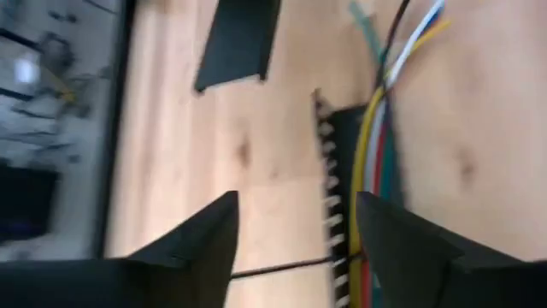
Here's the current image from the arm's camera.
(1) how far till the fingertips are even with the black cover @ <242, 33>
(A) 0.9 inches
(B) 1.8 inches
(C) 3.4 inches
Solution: C
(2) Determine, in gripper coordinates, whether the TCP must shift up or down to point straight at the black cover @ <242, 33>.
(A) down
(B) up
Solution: B
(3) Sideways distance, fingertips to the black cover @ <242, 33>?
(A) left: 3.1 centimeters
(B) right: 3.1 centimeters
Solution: A
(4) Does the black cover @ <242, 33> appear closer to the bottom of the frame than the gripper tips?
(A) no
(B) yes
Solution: A
